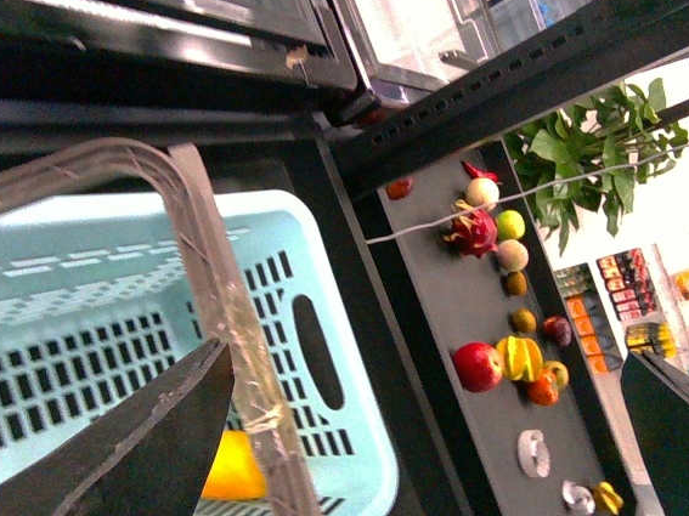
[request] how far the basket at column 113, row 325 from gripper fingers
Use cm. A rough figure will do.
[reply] about 44 cm
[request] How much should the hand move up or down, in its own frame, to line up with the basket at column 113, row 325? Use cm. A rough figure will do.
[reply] down by 21 cm
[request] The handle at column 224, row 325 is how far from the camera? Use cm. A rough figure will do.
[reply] about 19 cm
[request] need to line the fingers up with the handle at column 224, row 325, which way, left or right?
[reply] left
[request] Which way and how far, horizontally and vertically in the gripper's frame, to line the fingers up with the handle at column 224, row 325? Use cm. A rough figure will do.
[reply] left by 7 cm, down by 5 cm
